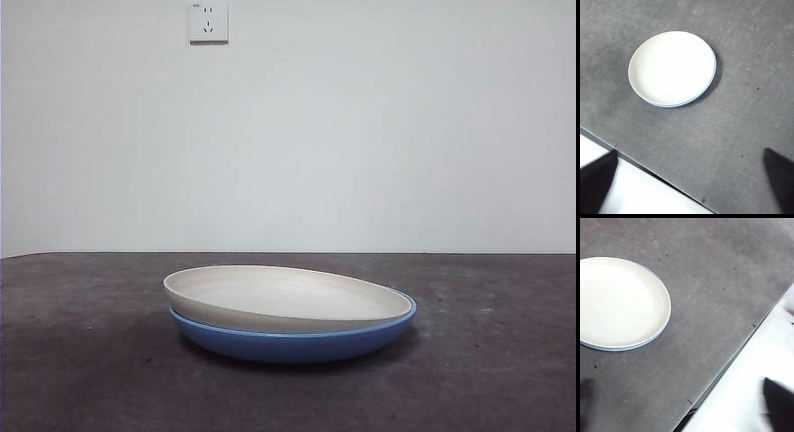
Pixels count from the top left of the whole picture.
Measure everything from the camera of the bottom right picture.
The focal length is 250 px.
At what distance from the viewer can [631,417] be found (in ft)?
1.17

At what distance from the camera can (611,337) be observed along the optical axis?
1.341 feet

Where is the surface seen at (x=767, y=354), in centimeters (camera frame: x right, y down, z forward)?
(15.5, 5.7, 48.4)

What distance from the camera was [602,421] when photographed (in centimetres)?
34.3

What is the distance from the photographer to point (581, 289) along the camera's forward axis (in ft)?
1.45

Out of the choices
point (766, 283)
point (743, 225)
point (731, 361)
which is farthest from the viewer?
point (743, 225)

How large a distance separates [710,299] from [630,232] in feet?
0.80

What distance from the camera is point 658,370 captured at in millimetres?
407

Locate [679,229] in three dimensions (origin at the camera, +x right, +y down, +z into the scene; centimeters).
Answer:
(-1.8, -24.0, 61.6)

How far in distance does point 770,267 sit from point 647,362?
416 mm

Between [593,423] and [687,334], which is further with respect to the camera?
[687,334]

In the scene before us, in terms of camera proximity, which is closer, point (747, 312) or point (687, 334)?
point (687, 334)

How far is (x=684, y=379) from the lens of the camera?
411mm

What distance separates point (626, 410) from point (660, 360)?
97 millimetres

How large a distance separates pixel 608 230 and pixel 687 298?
23.9 cm

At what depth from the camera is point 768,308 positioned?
1.825 feet

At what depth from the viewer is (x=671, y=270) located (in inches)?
20.98
